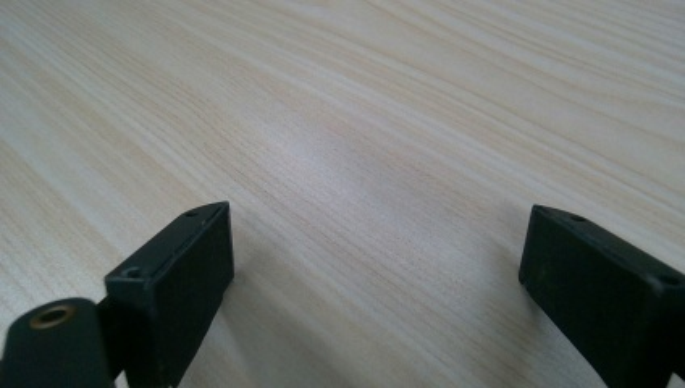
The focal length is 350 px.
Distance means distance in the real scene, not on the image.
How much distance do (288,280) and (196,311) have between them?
36mm

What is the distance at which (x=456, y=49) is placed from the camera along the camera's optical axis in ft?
0.48

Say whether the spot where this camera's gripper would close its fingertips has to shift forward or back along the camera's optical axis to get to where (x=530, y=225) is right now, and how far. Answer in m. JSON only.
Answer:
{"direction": "back", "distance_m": 0.026}

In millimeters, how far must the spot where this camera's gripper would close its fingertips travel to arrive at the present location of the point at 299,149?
36

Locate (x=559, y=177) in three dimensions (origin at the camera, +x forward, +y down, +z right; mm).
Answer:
(119, -6, 75)

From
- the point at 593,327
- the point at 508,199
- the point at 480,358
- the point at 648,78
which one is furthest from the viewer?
the point at 648,78

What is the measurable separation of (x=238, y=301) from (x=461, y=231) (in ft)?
0.23

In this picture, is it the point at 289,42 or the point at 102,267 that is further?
the point at 289,42

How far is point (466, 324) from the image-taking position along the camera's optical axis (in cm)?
9.8

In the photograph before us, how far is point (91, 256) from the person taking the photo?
0.353 feet

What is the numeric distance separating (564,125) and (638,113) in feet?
0.10

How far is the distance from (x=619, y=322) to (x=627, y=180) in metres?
0.08

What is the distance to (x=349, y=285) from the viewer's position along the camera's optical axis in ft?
0.34

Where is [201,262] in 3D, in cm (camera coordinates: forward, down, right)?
(7.3, 1.4, -2.9)

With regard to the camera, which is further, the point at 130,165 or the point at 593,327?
the point at 130,165

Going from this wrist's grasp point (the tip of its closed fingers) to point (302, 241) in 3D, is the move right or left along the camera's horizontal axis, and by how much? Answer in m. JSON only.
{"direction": "left", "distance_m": 0.021}

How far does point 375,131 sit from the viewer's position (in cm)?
12.8

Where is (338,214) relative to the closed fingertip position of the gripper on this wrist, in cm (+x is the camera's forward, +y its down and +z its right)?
(0.1, -0.2, -1.0)

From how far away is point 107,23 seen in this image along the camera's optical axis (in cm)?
15.8

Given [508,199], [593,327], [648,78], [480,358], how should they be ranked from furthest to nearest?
[648,78], [508,199], [480,358], [593,327]

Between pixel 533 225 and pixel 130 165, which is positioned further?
pixel 130 165

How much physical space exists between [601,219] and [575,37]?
0.09 meters

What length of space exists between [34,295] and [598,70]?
0.703 feet

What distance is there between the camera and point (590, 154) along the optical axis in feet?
0.40

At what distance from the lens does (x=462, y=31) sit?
153mm

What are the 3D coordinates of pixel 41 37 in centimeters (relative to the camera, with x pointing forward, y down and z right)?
(15.4, -6.9, -13.2)

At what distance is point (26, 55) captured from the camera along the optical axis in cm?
14.9
